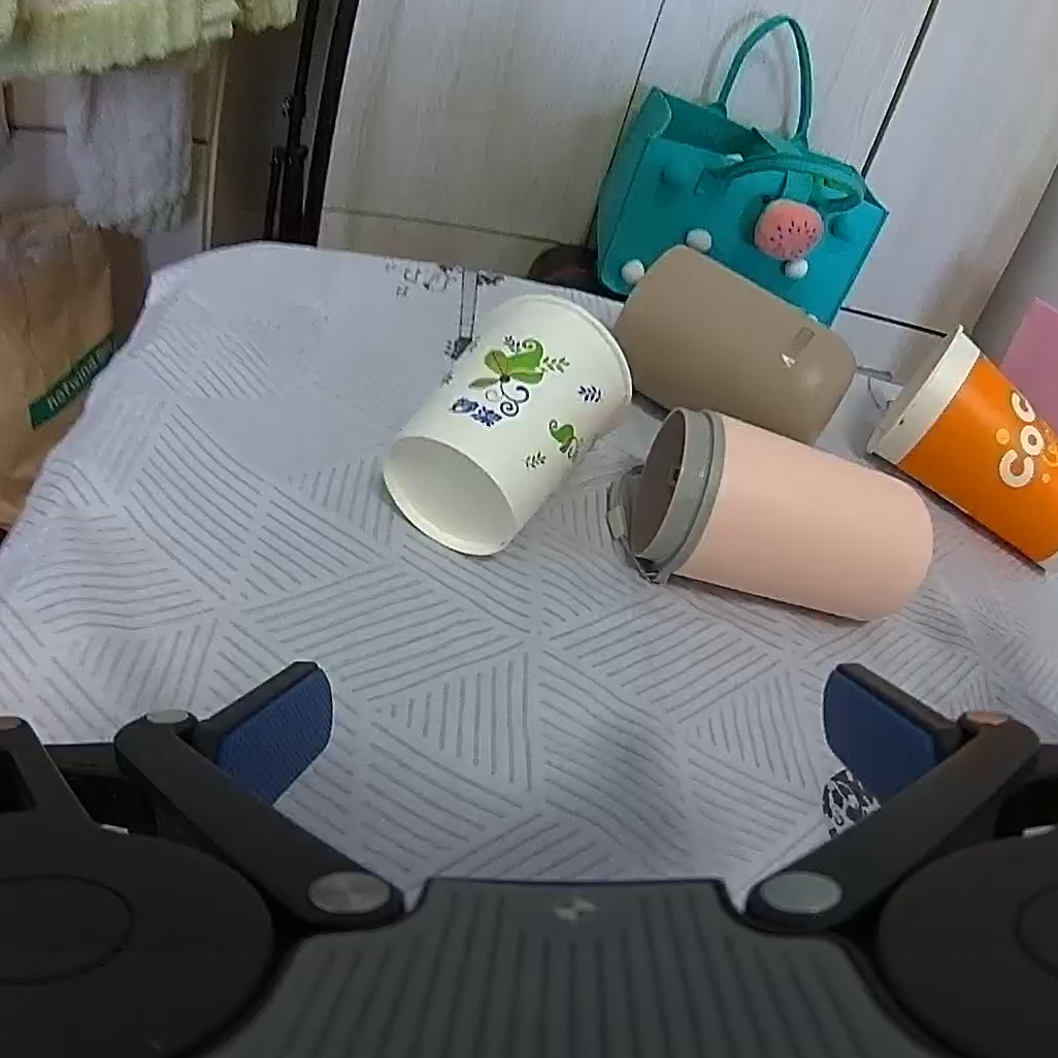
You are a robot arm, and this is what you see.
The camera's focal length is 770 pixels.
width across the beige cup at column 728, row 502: 6 centimeters.
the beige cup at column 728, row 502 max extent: 13 centimeters.
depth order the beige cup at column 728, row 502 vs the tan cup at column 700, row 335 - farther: The tan cup.
